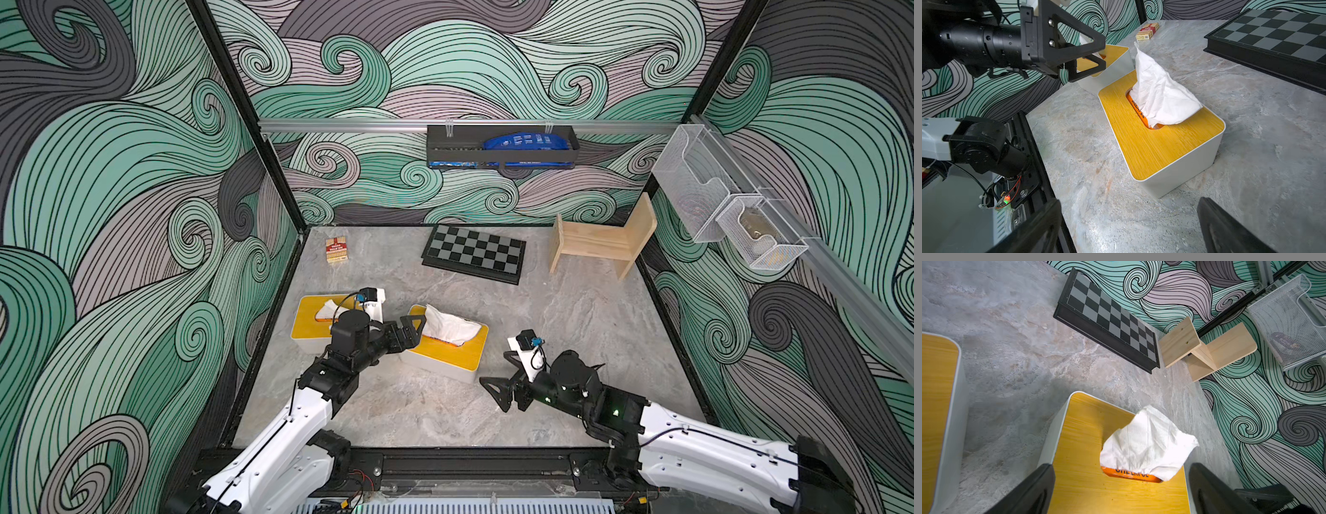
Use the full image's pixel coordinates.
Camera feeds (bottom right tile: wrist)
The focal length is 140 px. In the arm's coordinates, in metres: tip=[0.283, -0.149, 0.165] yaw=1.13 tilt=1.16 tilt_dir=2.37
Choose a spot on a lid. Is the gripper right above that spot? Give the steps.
Lid: at (1084, 436)
Where the gripper would land: (1082, 476)
Gap right in the picture: about -0.005 m
Gap up in the picture: about 0.036 m
Picture right, in the arm's axes = (cos(yaw), sin(yaw)) = (cos(1.13), sin(1.13)) = (0.427, 0.904)
Picture up, in the arm's axes = (-sin(yaw), cos(yaw)) = (-0.904, 0.427)
Move = gap right * picture right + gap up * picture up = -0.005 * (0.427, 0.904) + 0.036 * (-0.904, 0.427) = (-0.035, 0.011) m
Goal = tip + move = (0.283, -0.149) + (-0.035, 0.011) = (0.248, -0.138) m
Length of the move = sqrt((-0.035)^2 + 0.011^2) = 0.037 m
Lined up (within 0.02 m)? 0.037 >= 0.02, so no
